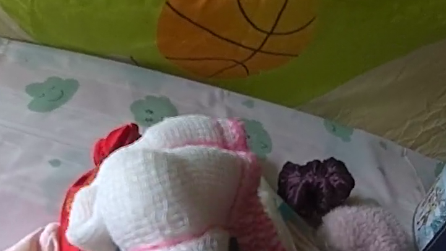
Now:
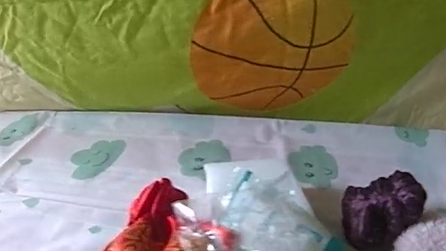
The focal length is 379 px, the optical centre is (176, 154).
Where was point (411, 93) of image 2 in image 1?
[344, 93]
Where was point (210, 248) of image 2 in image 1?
hidden
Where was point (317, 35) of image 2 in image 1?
[279, 25]
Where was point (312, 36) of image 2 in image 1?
[274, 25]
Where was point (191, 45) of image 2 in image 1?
[164, 6]
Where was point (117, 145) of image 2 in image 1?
[71, 84]
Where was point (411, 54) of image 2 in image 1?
[355, 62]
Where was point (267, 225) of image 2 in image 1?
hidden
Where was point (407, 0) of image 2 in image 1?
[366, 17]
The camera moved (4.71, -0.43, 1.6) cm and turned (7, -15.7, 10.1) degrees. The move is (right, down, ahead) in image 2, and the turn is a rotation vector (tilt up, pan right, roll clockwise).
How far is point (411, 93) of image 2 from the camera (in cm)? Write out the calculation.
Same point in image 1: (344, 93)
Lens distortion: too large to triangulate
Estimated depth ≈ 33.0 cm
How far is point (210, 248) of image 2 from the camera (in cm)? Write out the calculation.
Same point in image 1: hidden, so can't triangulate
Estimated depth ≈ 16.0 cm
